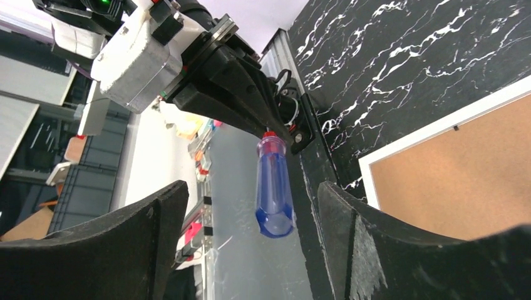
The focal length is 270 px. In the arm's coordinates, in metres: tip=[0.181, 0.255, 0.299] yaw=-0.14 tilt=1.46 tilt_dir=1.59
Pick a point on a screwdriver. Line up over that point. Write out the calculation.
Screwdriver: pixel (275, 215)
Spot straight below the gripper: (266, 188)
Gap right in the picture ≈ 0.010 m
Gap up in the picture ≈ -0.019 m
Picture right, in the arm's axes = (cos(yaw), sin(yaw)) = (cos(-0.14), sin(-0.14)) = (0.990, -0.140)
Picture up, in the arm's axes = (-sin(yaw), cos(yaw)) = (0.140, 0.990)
Move = gap right × picture right + gap up × picture up = 0.010 × (0.990, -0.140) + (-0.019) × (0.140, 0.990) = (0.007, -0.020) m
New position = tip + move = (0.181, 0.255) + (0.007, -0.020) = (0.188, 0.235) m
Distance to move = √(0.007² + (-0.020)²) = 0.021 m
Lined up before the move (within 0.02 m)? 0.021 ≥ 0.02, so no
